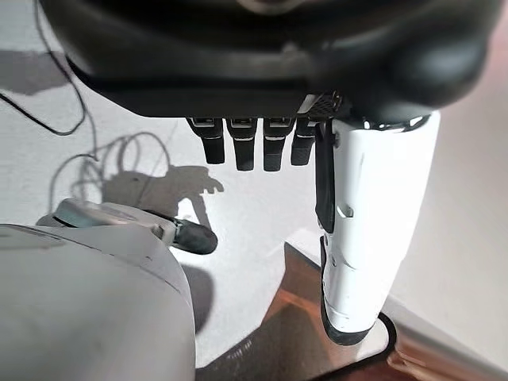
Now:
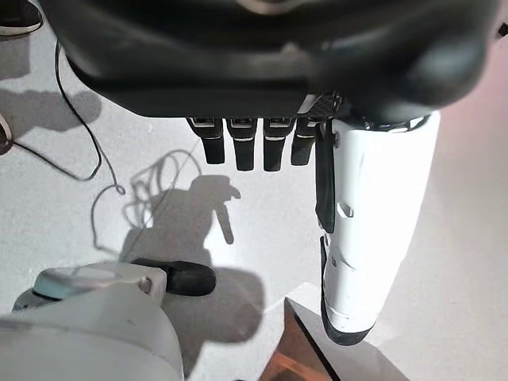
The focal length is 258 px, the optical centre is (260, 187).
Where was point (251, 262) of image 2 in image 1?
[252, 212]
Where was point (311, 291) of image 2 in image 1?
[307, 236]
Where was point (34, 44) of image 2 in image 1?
out of view
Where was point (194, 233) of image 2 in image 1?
[196, 187]
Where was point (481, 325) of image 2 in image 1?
[451, 257]
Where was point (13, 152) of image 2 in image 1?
out of view
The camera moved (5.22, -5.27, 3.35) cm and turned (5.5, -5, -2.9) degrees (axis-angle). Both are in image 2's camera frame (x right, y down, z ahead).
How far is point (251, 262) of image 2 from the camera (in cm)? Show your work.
Same point in image 1: (252, 212)
Lens distortion: small
Without the rotation = (252, 212) rotated by (-5.5, 5, 2.9) degrees = (273, 237)
Shift in y = 237 - 262 = -25 px
Pixels from centre = 237 - 187 = 50 px
Depth = (focal length * move down - pixels from centre * move ahead) / shift = (258 * (-5.27) - 50 * 3.35) / (-25) = (-1359.66 - 167.5) / (-25) = -1527.16 / (-25) = 61.1 cm
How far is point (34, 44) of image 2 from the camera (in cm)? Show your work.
Same point in image 1: out of view, so can't triangulate
Estimated depth ≈ 59.8 cm
